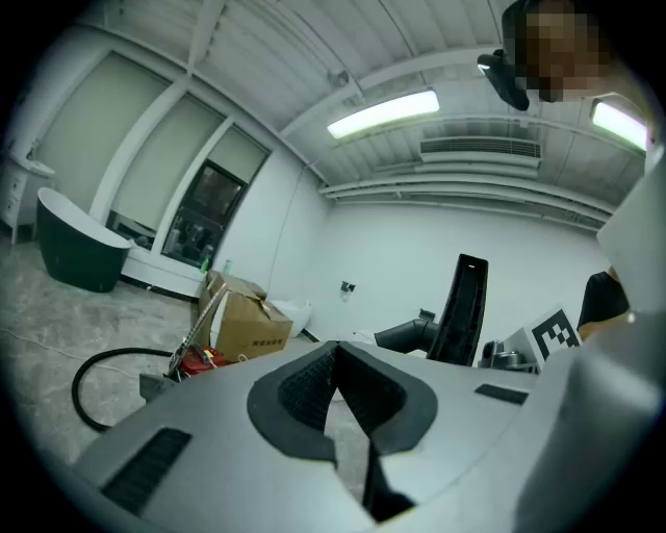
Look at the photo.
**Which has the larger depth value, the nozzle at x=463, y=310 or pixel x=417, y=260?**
pixel x=417, y=260

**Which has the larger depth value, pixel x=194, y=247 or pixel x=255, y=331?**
pixel x=194, y=247

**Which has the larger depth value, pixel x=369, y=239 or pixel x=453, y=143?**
pixel x=369, y=239

